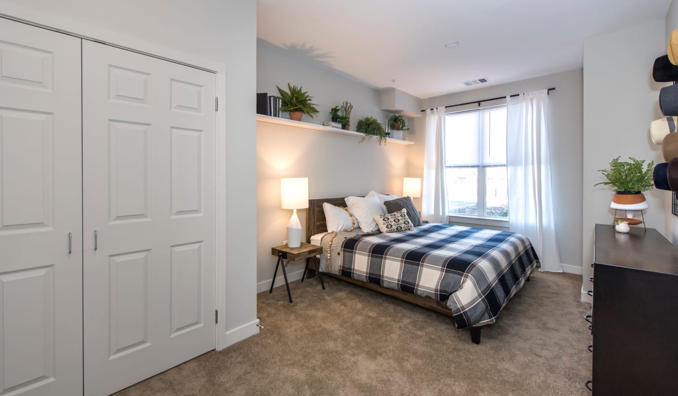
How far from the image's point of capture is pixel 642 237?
2178 mm

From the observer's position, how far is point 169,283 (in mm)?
1990

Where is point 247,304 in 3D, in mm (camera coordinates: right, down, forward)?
(-713, 832, 2412)

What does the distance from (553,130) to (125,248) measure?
5.01 m

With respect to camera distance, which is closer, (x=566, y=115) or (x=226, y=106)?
(x=226, y=106)

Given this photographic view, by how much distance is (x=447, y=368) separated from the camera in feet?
6.70

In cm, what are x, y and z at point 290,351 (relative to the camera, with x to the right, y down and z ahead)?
(-35, 110, 222)

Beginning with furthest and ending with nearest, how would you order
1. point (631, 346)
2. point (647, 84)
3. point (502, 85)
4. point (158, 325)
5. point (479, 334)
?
point (502, 85) > point (647, 84) > point (479, 334) > point (158, 325) > point (631, 346)

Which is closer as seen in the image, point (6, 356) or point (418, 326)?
point (6, 356)

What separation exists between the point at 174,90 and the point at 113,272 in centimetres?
115

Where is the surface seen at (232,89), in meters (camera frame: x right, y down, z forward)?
(-0.78, -0.80, 2.26)

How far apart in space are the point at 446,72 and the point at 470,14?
4.75 feet

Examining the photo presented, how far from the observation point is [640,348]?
4.34 feet

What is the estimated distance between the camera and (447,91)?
498 cm

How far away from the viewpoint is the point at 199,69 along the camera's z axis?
6.81 ft

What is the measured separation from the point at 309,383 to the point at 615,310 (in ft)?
5.30

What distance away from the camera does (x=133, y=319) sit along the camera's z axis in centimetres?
184

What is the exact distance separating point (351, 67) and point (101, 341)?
3.67m

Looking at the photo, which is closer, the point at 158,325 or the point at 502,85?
the point at 158,325

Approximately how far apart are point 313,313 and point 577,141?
403cm

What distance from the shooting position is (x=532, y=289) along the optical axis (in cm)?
347

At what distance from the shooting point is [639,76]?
2857 millimetres

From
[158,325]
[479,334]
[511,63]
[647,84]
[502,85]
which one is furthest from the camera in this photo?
[502,85]
